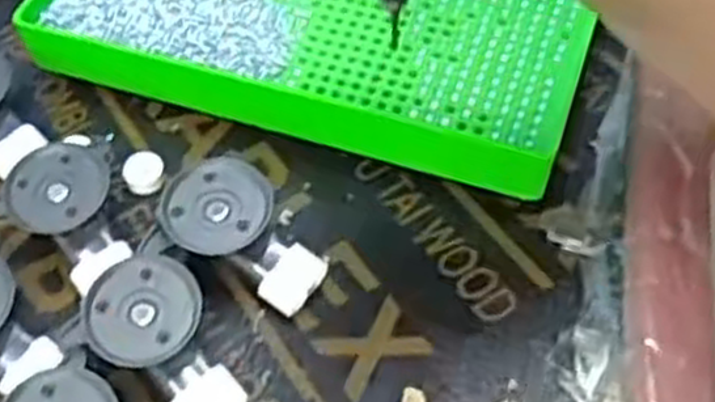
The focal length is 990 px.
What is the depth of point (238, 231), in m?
0.38
